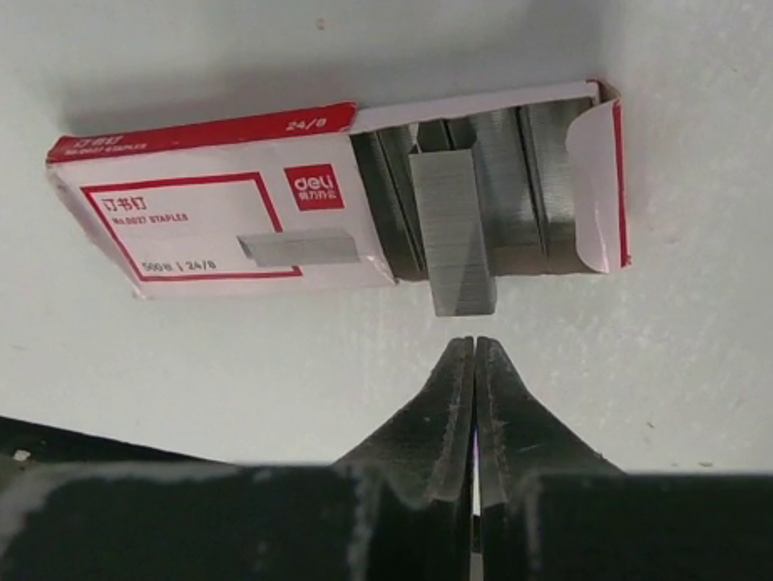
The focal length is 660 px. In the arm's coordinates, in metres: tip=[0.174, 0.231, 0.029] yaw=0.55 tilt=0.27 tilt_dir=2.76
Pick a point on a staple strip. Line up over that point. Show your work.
Staple strip: pixel (460, 251)
Where the gripper would land: (487, 302)
Gap right in the image ≈ -0.005 m
Gap up in the image ≈ 0.023 m
Image right, in the arm's axes = (cos(yaw), sin(yaw)) = (cos(0.55), sin(0.55)) = (0.853, 0.523)
Image up, in the arm's axes = (-sin(yaw), cos(yaw)) = (-0.523, 0.853)
Move = gap right × image right + gap up × image up = -0.005 × (0.853, 0.523) + 0.023 × (-0.523, 0.853) = (-0.016, 0.017) m
Goal = tip + move = (0.174, 0.231) + (-0.016, 0.017) = (0.158, 0.248) m
Length of the move = √((-0.016)² + 0.017²) = 0.023 m
Lined up to begin with (within 0.02 m)? 0.023 ≥ 0.02, so no
